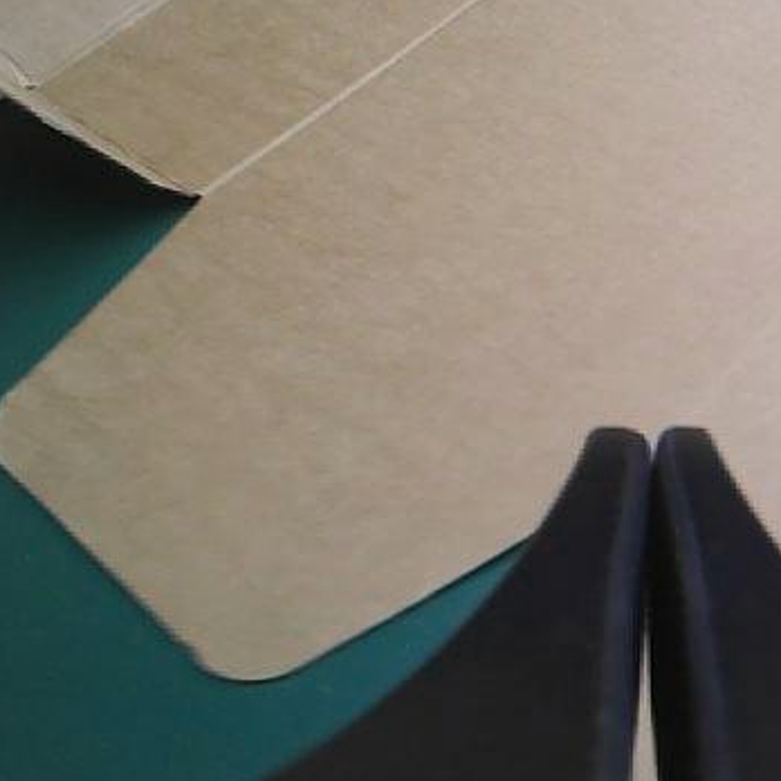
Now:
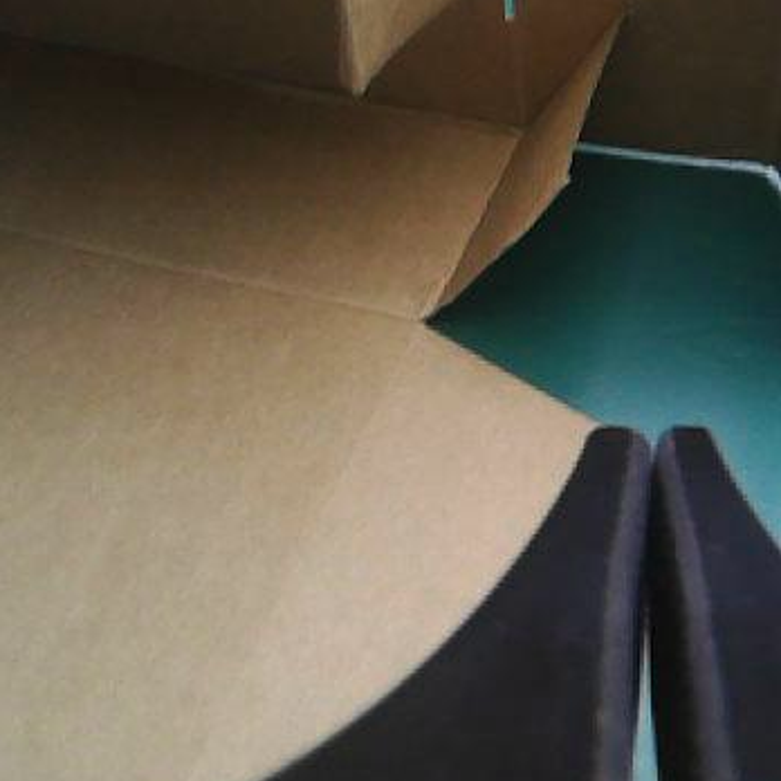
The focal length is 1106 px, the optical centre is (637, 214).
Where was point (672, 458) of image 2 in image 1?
on the gripper
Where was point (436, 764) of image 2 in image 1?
on the gripper
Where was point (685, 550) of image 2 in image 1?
on the gripper
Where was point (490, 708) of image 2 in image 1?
on the gripper
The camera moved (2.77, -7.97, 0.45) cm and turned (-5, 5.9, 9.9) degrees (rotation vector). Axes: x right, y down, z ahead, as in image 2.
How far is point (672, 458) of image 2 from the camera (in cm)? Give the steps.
Same point in image 1: it moves with the camera, so can't triangulate
Depth by eye: about 10.8 cm
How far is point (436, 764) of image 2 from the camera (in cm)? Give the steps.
Same point in image 1: it moves with the camera, so can't triangulate
Depth by eye: about 6.2 cm
